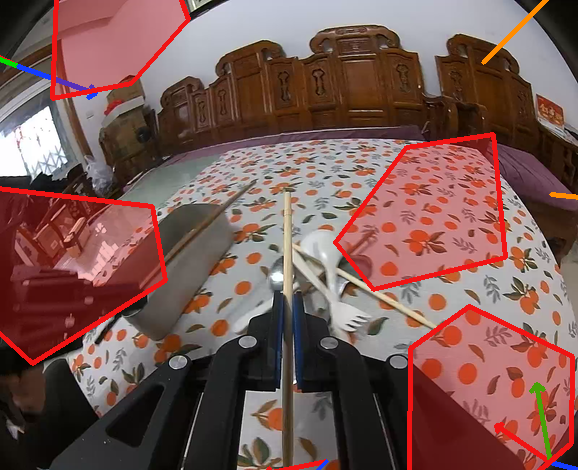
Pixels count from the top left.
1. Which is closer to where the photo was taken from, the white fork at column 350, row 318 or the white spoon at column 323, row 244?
The white fork.
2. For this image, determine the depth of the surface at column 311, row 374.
Around 67 mm.
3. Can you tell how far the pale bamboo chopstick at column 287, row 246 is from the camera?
Around 145 mm.
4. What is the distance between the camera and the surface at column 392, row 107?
Around 946 mm.
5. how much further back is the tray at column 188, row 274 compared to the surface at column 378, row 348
Around 83 mm.
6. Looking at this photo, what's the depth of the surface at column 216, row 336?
Around 216 mm.
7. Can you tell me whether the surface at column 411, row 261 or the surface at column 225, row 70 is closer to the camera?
The surface at column 411, row 261.
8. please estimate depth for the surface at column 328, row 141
Around 602 mm.
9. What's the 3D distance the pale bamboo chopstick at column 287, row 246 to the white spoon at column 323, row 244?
Around 105 mm.
